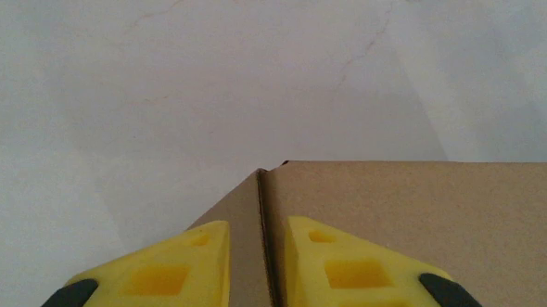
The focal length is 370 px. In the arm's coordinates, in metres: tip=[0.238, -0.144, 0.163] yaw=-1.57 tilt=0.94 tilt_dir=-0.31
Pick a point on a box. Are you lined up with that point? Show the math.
Box: pixel (400, 224)
Going straight down, the gripper lands at: (256, 239)
Error right in the picture: about 0.048 m
Error up in the picture: about 0.005 m
Picture right, in the arm's axes = (cos(yaw), sin(yaw)) = (cos(-1.57), sin(-1.57)) = (0.001, -1.000)
Picture up, in the arm's axes = (-sin(yaw), cos(yaw)) = (1.000, 0.001)
Move = error right * picture right + error up * picture up = 0.048 * (0.001, -1.000) + 0.005 * (1.000, 0.001) = (0.005, -0.048) m
Goal = tip + move = (0.238, -0.144) + (0.005, -0.048) = (0.243, -0.192) m
Length of the move = sqrt(0.005^2 + (-0.048)^2) = 0.048 m
Lined up (within 0.02 m)? 0.048 >= 0.02, so no
